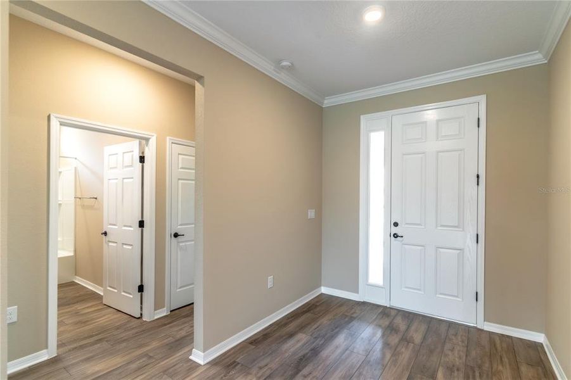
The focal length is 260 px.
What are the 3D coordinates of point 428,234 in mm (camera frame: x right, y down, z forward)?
(1705, 527, 3135)

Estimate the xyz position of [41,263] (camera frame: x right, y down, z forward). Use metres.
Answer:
(-2.09, 0.63, 2.25)

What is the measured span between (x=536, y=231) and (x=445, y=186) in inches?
35.0

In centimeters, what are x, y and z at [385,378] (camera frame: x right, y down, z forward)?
(79, 148, 206)

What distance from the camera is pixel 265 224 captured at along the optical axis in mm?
2918

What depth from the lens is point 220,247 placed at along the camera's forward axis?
93.9 inches

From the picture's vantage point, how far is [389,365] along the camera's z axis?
7.30 feet

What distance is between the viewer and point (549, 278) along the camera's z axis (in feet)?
7.90

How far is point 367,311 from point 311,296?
0.78 meters

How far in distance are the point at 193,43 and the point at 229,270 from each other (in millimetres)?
1992

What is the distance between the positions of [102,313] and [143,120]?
7.86 feet

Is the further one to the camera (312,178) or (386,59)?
(312,178)

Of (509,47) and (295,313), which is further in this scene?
(295,313)

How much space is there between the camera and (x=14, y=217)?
2.12m

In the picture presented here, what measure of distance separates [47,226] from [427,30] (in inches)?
144

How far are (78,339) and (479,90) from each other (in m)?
4.91

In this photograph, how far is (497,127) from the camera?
9.09ft

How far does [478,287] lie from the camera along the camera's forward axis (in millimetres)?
2830

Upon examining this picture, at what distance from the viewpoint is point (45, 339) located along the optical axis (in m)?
2.26

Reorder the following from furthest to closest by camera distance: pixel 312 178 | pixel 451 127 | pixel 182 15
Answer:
pixel 312 178 → pixel 451 127 → pixel 182 15

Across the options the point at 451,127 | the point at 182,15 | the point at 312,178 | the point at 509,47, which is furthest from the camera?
the point at 312,178

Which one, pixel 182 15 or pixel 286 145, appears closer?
pixel 182 15

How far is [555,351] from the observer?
217cm
